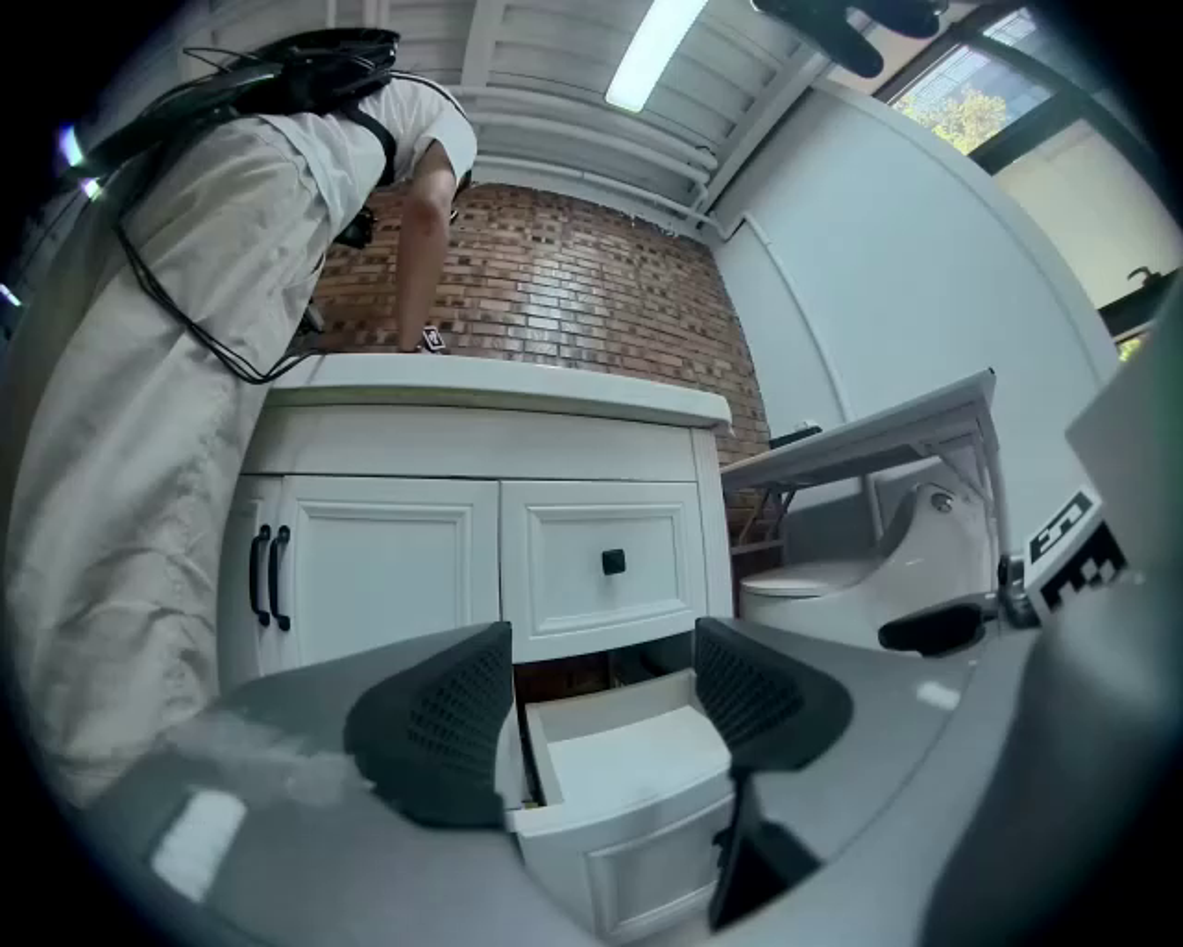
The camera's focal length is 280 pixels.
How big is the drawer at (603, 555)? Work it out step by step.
Real size: about 21.6 cm
Edge pixels: (603, 483), (603, 650)
Apparent size = 650 - 483 = 167 px
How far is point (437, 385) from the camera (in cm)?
29.5
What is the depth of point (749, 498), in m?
0.940
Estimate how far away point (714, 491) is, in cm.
42.2
